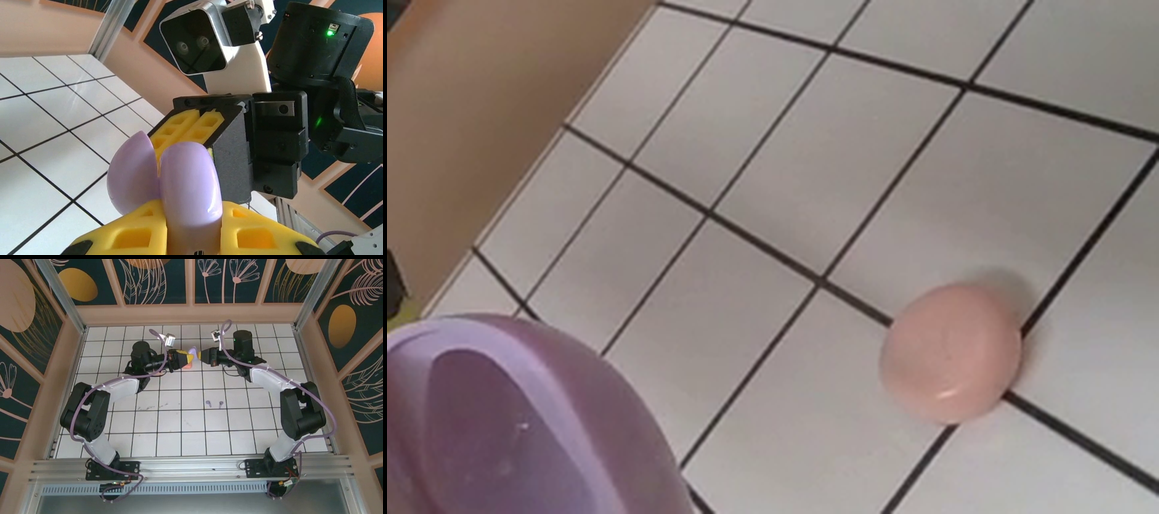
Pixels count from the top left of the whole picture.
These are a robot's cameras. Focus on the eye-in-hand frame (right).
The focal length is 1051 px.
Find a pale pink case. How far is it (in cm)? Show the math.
Location: (953, 354)
Endpoints: (895, 396), (1018, 307)
Size in pixels = √((1018 - 895)² + (396 - 307)²) = 152 px
True size ≈ 4.9 cm
Depth = focal length · true size / size in pixels = 1051 · 4.9 / 152 = 33.9 cm
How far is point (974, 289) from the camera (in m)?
0.350
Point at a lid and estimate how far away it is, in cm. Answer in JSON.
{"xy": [520, 446], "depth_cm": 9.1}
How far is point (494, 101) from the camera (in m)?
0.728
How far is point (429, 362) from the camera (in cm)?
8.8
